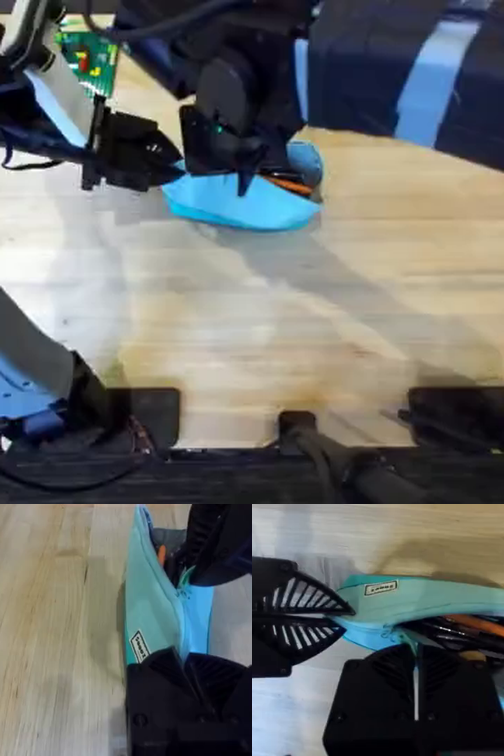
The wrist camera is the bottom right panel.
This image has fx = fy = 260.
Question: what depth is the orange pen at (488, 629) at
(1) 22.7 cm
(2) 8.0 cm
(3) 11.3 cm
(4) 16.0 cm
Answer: 1

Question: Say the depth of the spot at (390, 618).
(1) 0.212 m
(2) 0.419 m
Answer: 1

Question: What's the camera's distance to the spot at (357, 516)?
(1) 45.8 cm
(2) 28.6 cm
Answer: 2

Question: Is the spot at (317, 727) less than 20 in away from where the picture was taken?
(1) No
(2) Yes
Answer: 2

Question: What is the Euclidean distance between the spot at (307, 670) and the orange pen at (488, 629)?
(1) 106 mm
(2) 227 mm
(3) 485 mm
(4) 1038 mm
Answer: 2

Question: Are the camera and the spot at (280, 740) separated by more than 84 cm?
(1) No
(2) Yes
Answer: 1

